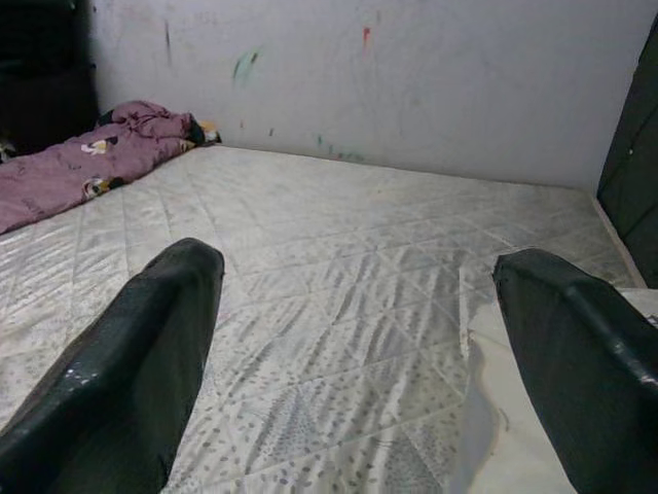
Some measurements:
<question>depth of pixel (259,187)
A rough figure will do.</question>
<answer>1158mm</answer>
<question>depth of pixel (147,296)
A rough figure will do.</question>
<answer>68mm</answer>
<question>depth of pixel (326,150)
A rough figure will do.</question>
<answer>1404mm</answer>
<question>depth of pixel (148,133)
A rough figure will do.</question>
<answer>1471mm</answer>
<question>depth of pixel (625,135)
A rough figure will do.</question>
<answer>982mm</answer>
